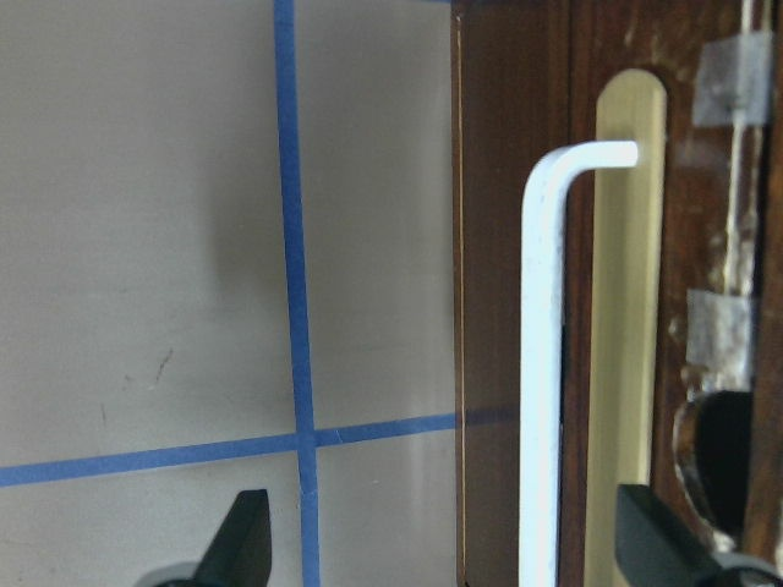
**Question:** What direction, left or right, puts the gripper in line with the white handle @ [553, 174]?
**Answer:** Right, I think.

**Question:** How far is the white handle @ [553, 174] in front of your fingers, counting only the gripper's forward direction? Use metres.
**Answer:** 0.011 m along the approach axis.

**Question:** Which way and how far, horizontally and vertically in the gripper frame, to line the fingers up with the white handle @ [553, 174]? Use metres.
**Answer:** It's 0.032 m right and 0.091 m up in the gripper's frame.

